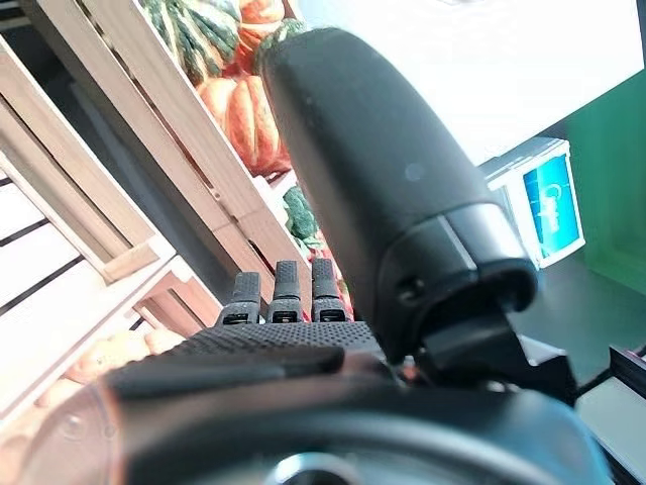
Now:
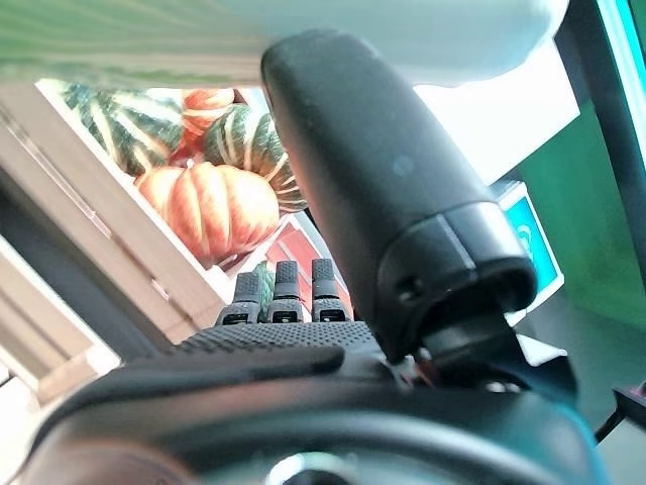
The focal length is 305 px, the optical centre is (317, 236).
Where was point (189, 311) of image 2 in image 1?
[236, 214]
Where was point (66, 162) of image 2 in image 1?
[136, 62]
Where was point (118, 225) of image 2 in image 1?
[180, 129]
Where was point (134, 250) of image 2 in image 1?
[194, 153]
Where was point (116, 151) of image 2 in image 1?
[179, 55]
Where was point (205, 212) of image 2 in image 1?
[259, 123]
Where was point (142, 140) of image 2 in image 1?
[203, 48]
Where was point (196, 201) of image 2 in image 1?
[251, 112]
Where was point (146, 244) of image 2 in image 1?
[205, 148]
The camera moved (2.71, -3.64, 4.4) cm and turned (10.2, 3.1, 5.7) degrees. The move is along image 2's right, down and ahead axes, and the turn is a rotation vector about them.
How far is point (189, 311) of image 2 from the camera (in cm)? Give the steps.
In image 1: (236, 214)
Lens distortion: small
Corrected for the turn = (236, 214) rotated by (-10.2, -3.1, -5.7) degrees = (218, 278)
Disparity in y = 278 - 311 = -33 px
Pixels from centre = 278 - 236 = 42 px
Depth = (focal length · move down - pixels from centre · move ahead) / disparity = (305 · (-3.64) - 42 · 4.4) / (-33) = (-1110.2 - 184.8) / (-33) = -1295 / (-33) = 39.2 cm
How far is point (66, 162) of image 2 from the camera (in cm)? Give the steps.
In image 1: (136, 62)
Lens distortion: small
Corrected for the turn = (136, 62) rotated by (-10.2, -3.1, -5.7) degrees = (115, 142)
Disparity in x = 115 - 66 = 49 px
Pixels from centre = 115 - 317 = -202 px
Depth = (focal length · move right - pixels from centre · move ahead) / disparity = (305 · 2.71 - (-202) · 4.4) / 49 = (826.55 - (-888.8)) / 49 = 1715.35 / 49 = 35.0 cm
